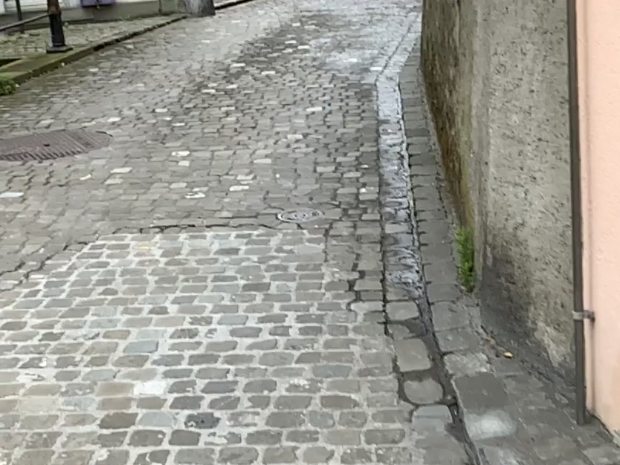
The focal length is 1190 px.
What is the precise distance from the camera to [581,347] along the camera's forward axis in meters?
3.09

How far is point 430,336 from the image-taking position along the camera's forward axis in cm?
367

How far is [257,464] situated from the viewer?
2.96m

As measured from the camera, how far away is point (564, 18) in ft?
10.4

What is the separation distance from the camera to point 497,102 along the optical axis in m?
3.73

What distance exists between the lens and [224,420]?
10.6 ft

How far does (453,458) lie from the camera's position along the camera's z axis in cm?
294

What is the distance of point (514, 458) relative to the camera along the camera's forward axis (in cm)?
287

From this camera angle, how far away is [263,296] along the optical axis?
413 centimetres

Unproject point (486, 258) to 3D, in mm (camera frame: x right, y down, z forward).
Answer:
(616, 90, 4148)
